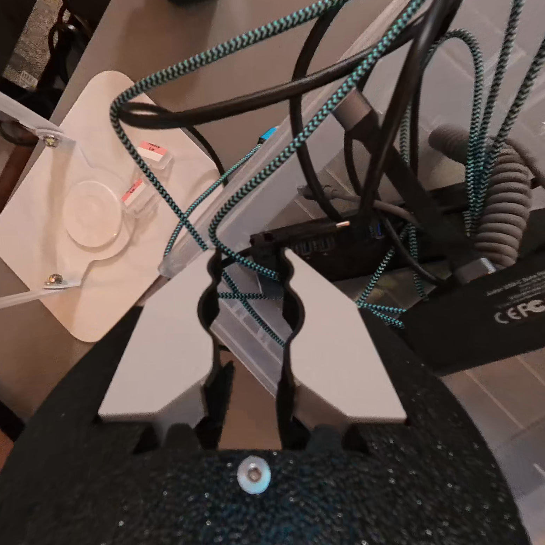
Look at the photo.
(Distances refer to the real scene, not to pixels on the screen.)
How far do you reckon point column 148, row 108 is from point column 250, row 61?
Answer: Best guess: 93 mm.
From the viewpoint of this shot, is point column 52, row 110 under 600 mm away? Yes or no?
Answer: Yes.
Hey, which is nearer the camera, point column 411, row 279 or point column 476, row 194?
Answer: Point column 476, row 194, it seems.
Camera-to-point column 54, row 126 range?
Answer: 230 mm from the camera.
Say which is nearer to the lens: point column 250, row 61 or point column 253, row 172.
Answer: I'd say point column 253, row 172.
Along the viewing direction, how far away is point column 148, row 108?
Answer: Its depth is about 234 mm.
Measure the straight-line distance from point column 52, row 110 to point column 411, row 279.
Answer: Around 386 mm.
